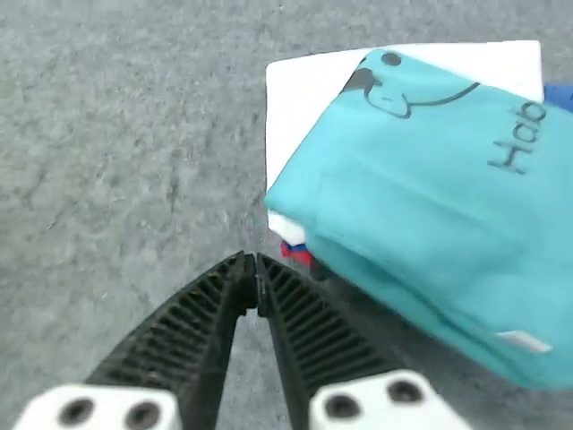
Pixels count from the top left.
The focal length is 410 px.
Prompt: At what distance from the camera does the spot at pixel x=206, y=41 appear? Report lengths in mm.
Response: Seen from the camera, the spot at pixel x=206, y=41 lies at a depth of 307 mm.

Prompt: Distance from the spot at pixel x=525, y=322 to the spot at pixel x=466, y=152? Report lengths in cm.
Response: As the crow flies, the spot at pixel x=466, y=152 to the spot at pixel x=525, y=322 is 7.3 cm.

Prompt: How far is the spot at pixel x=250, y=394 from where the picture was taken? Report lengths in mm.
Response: From the lens, the spot at pixel x=250, y=394 is about 218 mm away.

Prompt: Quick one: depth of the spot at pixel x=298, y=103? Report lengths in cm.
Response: From where the picture was taken, the spot at pixel x=298, y=103 is about 23.3 cm away.

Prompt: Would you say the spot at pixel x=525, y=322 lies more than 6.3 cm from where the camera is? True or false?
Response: true

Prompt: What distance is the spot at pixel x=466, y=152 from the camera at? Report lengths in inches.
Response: In camera coordinates, the spot at pixel x=466, y=152 has a depth of 7.0 in.

